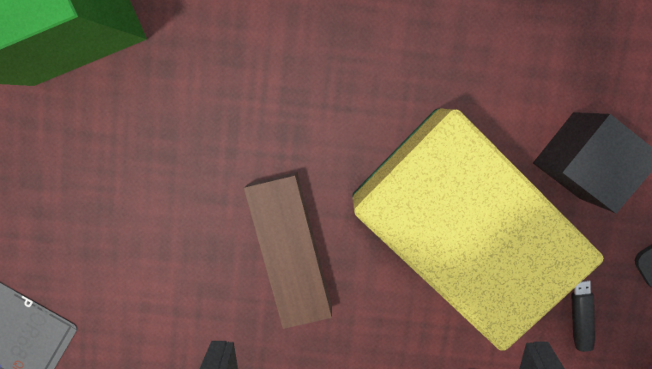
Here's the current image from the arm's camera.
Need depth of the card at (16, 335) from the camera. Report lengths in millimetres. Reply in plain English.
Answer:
Looks like 249 mm.
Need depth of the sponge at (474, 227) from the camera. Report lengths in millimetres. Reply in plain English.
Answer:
Looks like 195 mm.
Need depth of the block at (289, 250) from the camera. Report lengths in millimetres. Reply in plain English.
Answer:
Looks like 224 mm.
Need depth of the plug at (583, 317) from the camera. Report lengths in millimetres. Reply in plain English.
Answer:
Looks like 232 mm.
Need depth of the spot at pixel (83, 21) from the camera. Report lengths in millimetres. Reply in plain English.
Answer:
Looks like 168 mm.
